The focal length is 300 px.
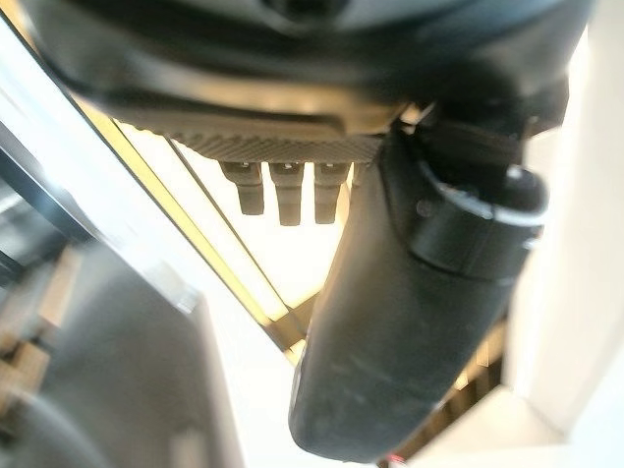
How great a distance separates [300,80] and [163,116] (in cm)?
2.6

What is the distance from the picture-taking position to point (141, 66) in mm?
46

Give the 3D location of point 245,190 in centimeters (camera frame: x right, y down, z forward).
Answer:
(-2.7, -1.7, 12.1)

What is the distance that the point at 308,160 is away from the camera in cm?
8.4

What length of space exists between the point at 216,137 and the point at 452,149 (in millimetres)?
49

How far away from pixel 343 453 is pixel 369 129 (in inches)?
3.11

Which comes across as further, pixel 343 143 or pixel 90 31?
pixel 343 143

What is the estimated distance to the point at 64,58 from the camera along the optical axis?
0.152 feet

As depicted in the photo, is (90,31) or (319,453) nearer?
(90,31)

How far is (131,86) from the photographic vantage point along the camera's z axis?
49mm

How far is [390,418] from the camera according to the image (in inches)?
2.64

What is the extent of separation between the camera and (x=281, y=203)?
0.139 m

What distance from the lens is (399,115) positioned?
0.174 feet

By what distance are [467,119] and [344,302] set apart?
4.1 centimetres

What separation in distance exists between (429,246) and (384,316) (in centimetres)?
1.7

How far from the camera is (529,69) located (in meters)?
0.045

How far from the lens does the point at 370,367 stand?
0.062 m

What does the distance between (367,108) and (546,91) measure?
29 mm

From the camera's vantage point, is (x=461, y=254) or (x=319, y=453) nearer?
(x=461, y=254)

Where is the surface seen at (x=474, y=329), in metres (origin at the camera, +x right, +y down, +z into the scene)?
(0.031, 0.018, 0.055)

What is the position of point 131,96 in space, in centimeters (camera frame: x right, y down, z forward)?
(-2.9, -2.2, 5.1)
